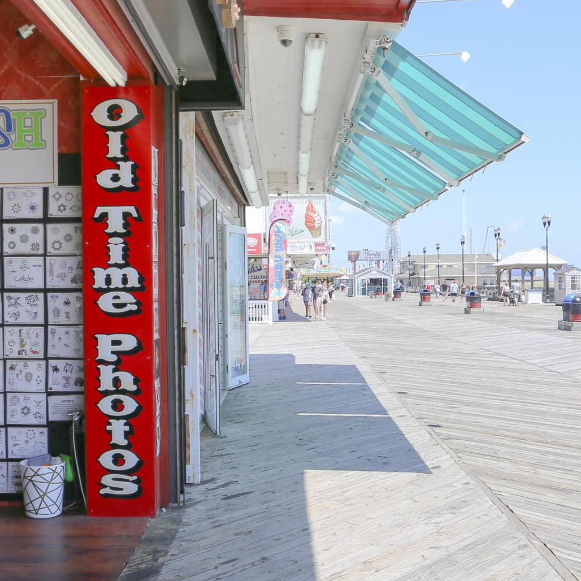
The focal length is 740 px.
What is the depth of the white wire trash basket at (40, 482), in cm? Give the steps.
Edge pixels: (44, 453), (44, 518)
True size ≈ 40.1 cm
Apparent size = 518 - 453 = 65 px
Distance = focal length * true size / apparent size = 740 * 40.1 / 65 = 456.5 cm
